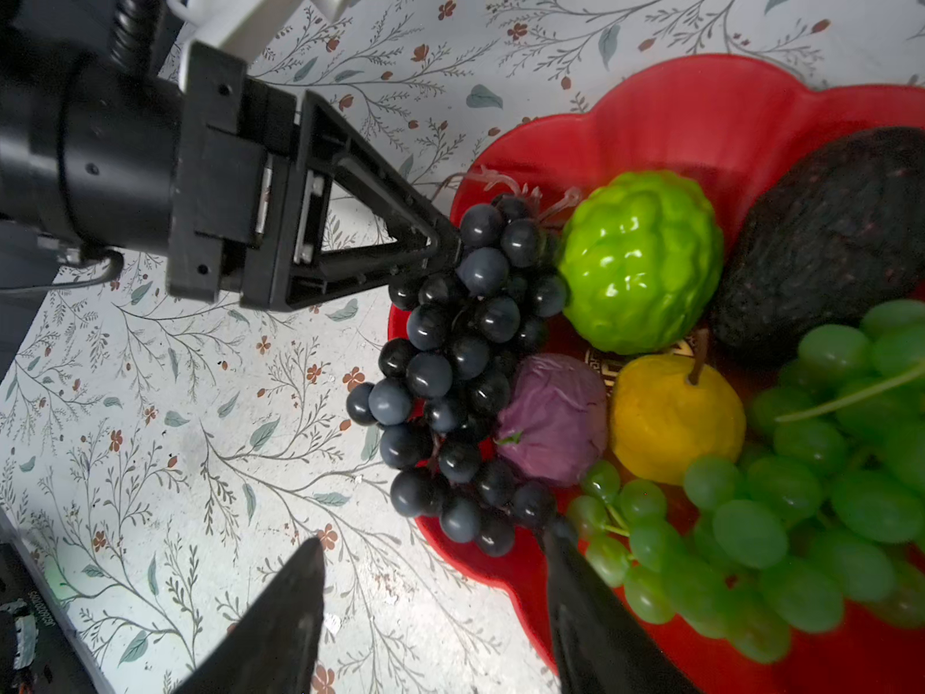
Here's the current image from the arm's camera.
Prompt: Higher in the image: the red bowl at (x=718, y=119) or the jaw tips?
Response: the red bowl at (x=718, y=119)

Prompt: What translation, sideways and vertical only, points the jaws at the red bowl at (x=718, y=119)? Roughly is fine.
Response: right by 5 in and up by 4 in

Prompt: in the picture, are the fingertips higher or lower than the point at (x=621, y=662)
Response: higher

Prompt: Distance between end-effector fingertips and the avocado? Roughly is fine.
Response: 6 in

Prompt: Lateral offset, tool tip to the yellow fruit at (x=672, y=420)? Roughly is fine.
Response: right by 4 in

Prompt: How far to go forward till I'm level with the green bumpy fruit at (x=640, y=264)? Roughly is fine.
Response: 3 in

